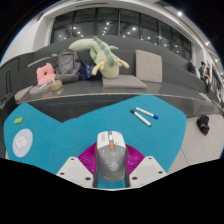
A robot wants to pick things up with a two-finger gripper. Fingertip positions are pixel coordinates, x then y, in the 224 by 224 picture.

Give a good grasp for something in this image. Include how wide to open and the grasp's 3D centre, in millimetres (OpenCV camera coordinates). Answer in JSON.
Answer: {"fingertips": [[141, 124], [146, 118]], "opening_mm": 61, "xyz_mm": [160, 50, 420]}

